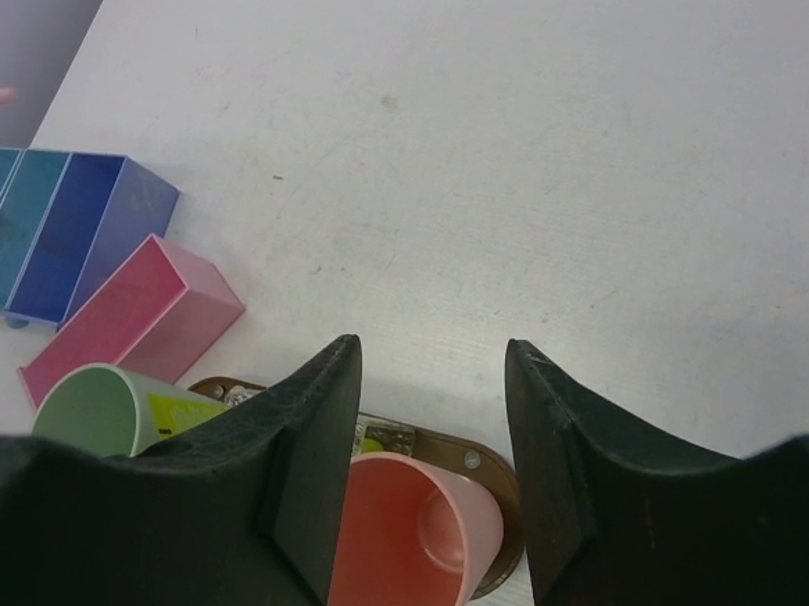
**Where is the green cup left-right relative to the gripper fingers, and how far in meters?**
left 0.223

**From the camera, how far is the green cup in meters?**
0.364

